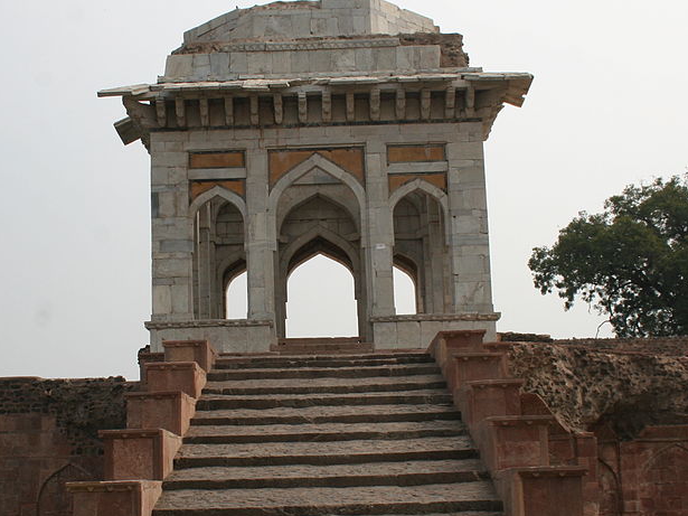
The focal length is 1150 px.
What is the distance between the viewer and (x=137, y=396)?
1101 cm

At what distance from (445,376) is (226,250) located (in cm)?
1159

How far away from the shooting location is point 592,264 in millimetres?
47879

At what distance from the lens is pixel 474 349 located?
12806mm

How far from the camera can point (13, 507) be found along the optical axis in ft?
57.9

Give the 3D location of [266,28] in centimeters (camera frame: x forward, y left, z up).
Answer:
(1983, 133, 394)

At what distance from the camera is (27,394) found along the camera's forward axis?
17987 mm

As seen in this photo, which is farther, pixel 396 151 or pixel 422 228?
pixel 422 228

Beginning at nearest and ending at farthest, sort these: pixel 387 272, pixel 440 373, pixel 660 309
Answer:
pixel 440 373 → pixel 387 272 → pixel 660 309

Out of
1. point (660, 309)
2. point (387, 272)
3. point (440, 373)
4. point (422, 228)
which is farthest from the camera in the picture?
point (660, 309)

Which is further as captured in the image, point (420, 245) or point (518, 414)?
point (420, 245)

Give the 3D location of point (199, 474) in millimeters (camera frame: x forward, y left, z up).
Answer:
(10439, 1318, -1972)

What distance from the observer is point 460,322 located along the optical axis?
17.1 m

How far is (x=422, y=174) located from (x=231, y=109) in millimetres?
3171

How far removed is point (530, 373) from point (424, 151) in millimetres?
4659

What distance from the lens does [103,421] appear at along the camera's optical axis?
17.9 metres

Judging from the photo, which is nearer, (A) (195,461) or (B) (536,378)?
(A) (195,461)

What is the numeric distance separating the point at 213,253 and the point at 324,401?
37.6 ft

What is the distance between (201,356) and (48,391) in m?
5.77

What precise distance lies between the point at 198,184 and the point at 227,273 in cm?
635

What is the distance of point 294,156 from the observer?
1821cm

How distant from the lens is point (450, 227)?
17932 millimetres

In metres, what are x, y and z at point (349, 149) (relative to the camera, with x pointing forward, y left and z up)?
(18.27, -0.09, 1.72)
